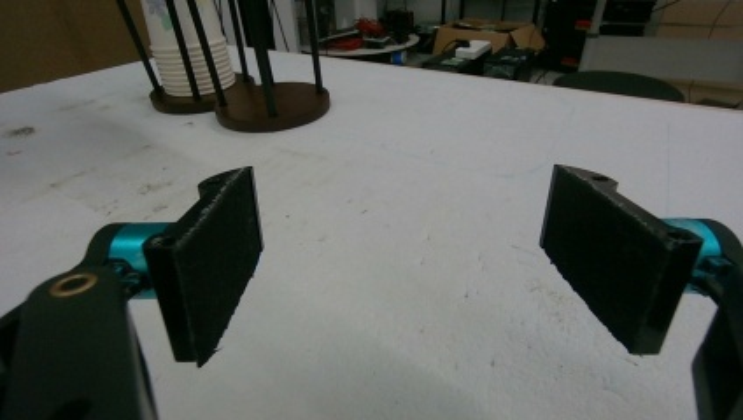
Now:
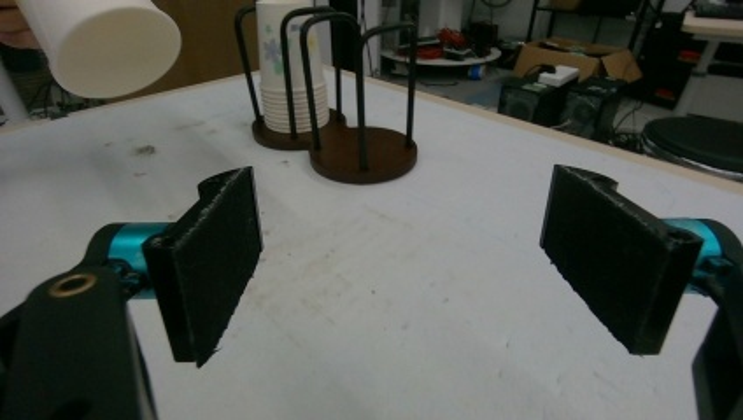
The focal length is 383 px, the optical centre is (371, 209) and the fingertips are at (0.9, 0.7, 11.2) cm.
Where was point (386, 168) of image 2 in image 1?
[296, 112]
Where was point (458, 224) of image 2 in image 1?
[374, 150]
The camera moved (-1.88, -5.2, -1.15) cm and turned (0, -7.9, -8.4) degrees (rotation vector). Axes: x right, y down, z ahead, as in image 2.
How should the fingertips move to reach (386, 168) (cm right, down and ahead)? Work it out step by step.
Match in image 1: (296, 112)
Lens distortion: small
Corrected for the turn = (296, 112) rotated by (0, 7.9, 8.4) degrees = (364, 107)
Disparity in y = 107 - 168 = -61 px
Pixels from centre = 107 - 209 = -102 px
Depth = (focal length · move down - pixels from centre · move ahead) / disparity = (383 · (-5.2) - (-102) · (-1.15)) / (-61) = (-1991.6 - 117.3) / (-61) = -2108.9 / (-61) = 34.6 cm
Right of the camera = (x - centre x) · depth / focal length = (386 - 371) · 34.6 / 383 = 1.4 cm
Down from the camera = (y - centre y) · depth / focal length = (168 - 209) · 34.6 / 383 = -3.7 cm
From the fingertips = (right, down, depth) - fingertips = (1.4, -3.7, 34.6) - (0.9, 0.7, 11.2) = (0.5, -4.4, 23.4) cm
Between the fingers? no
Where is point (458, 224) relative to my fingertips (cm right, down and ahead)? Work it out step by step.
Match in image 1: (374, 150)
Lens distortion: small
Corrected for the turn = (374, 150) rotated by (0, 7.9, 8.4) degrees = (436, 154)
Disparity in y = 154 - 224 = -70 px
Pixels from centre = 154 - 209 = -55 px
Depth = (focal length · move down - pixels from centre · move ahead) / disparity = (383 · (-5.2) - (-55) · (-1.15)) / (-70) = (-1991.6 - 63.25) / (-70) = -2054.85 / (-70) = 29.4 cm
Right of the camera = (x - centre x) · depth / focal length = (458 - 371) · 29.4 / 383 = 6.7 cm
Down from the camera = (y - centre y) · depth / focal length = (224 - 209) · 29.4 / 383 = 1.2 cm
From the fingertips = (right, down, depth) - fingertips = (6.7, 1.2, 29.4) - (0.9, 0.7, 11.2) = (5.8, 0.5, 18.2) cm
Between the fingers? no
